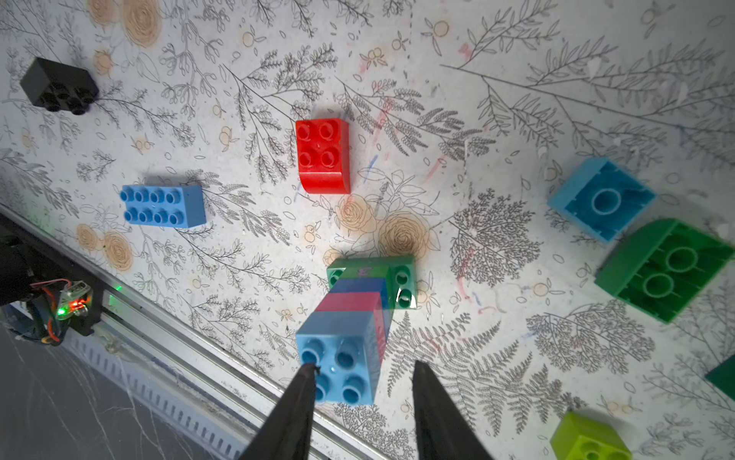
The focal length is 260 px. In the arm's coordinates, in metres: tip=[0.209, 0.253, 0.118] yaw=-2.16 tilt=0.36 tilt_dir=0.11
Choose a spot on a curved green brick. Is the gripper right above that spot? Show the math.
Curved green brick: at (396, 269)
Spot straight below the gripper: (374, 348)
Error right in the image: about 0.001 m
Error up in the image: about 0.009 m
Image right, in the arm's axes = (cos(yaw), sin(yaw)) = (cos(-2.16), sin(-2.16)) = (-0.556, -0.831)
Image up, in the arm's axes = (-sin(yaw), cos(yaw)) = (0.831, -0.556)
Move = error right * image right + error up * image up = 0.001 * (-0.556, -0.831) + 0.009 * (0.831, -0.556) = (0.007, -0.006) m
Target = tip + move = (0.209, 0.253) + (0.007, -0.006) = (0.216, 0.247) m
Length of the move = sqrt(0.007^2 + (-0.006)^2) = 0.009 m
Lined up (within 0.02 m)? 0.009 < 0.02, so yes
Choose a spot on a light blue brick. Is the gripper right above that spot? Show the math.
Light blue brick: at (159, 206)
Spot straight below the gripper: (374, 348)
Error right in the image: about -0.199 m
Error up in the image: about 0.042 m
Image right, in the arm's axes = (cos(yaw), sin(yaw)) = (cos(-2.16), sin(-2.16)) = (-0.556, -0.831)
Image up, in the arm's axes = (-sin(yaw), cos(yaw)) = (0.831, -0.556)
Move = error right * image right + error up * image up = -0.199 * (-0.556, -0.831) + 0.042 * (0.831, -0.556) = (0.146, 0.142) m
Target = tip + move = (0.209, 0.253) + (0.146, 0.142) = (0.355, 0.395) m
Length of the move = sqrt(0.146^2 + 0.142^2) = 0.204 m
Lined up (within 0.02 m)? 0.204 >= 0.02, so no
